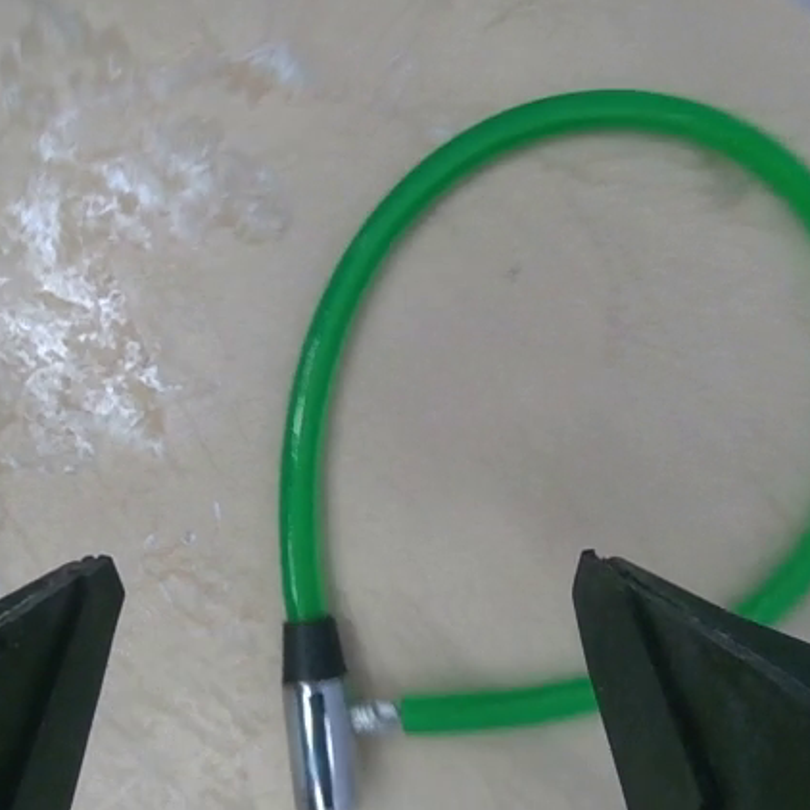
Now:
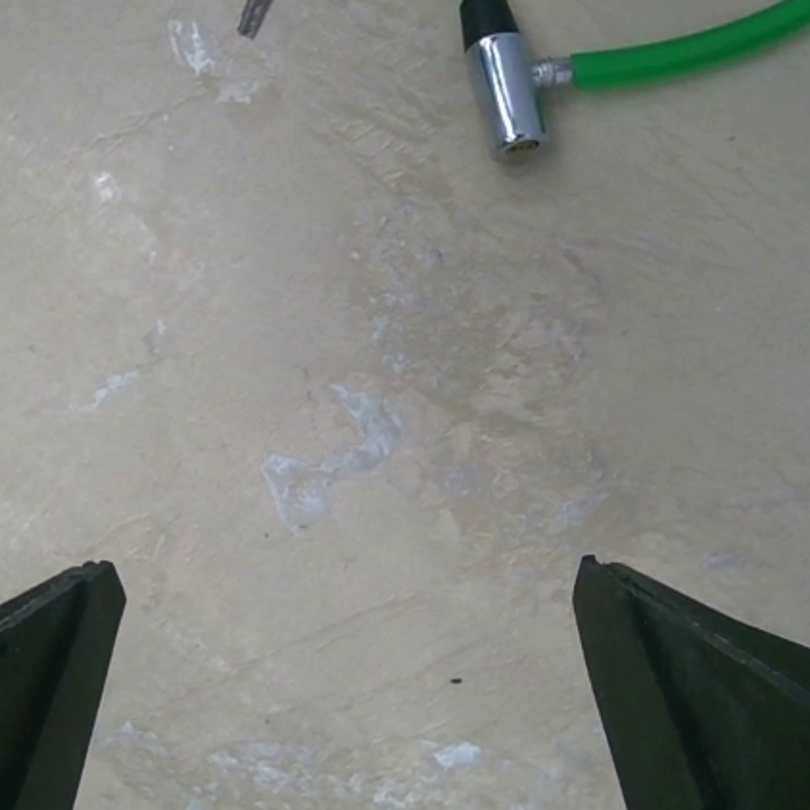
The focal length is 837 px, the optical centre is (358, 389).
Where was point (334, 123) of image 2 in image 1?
[136, 716]
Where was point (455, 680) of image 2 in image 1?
out of view
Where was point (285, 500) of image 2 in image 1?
out of view
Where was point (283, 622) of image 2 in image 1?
out of view
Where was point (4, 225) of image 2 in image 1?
out of view
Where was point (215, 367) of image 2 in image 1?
out of view
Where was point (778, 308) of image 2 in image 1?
out of view
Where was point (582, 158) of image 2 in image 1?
[406, 798]
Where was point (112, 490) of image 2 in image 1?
out of view
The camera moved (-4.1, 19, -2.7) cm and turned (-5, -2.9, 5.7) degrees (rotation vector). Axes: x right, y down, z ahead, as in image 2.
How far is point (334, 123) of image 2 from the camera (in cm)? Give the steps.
Same point in image 1: (136, 716)
Lens distortion: small
Without the rotation = (136, 716) rotated by (5, 2.9, -5.7) degrees = (215, 649)
Parallax in y = 649 - 123 = 526 px
Pixels from centre = 649 - 389 = 260 px
Depth = (focal length × move down - pixels from centre × move ahead) / parallax = (837 × 19 - 260 × (-2.7)) / 526 = (15903 - (-702)) / 526 = 16605 / 526 = 31.6 cm
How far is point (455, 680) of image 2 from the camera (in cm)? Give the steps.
Same point in image 1: out of view, so can't triangulate
Depth by eye ≈ 30.5 cm
